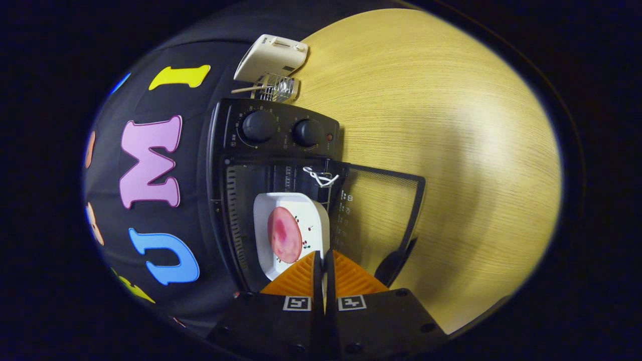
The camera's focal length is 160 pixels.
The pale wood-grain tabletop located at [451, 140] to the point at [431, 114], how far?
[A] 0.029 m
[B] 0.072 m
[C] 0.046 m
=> [C] 0.046 m
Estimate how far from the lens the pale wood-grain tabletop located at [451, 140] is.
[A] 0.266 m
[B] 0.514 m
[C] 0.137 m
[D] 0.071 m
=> [C] 0.137 m
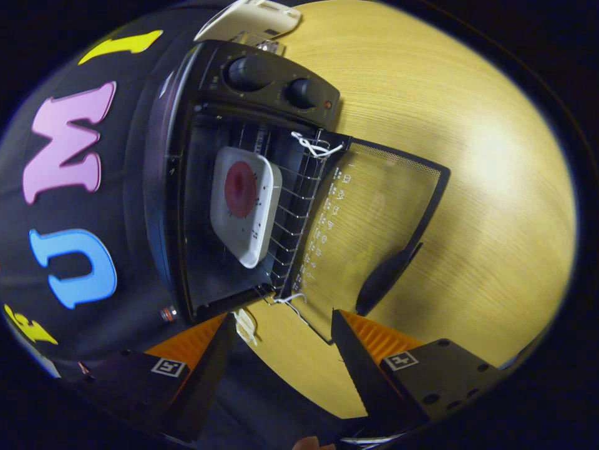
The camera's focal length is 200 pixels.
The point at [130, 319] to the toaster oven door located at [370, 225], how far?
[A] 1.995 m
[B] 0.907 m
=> [B] 0.907 m
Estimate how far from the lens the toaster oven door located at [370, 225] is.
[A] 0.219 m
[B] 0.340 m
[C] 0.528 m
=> [A] 0.219 m
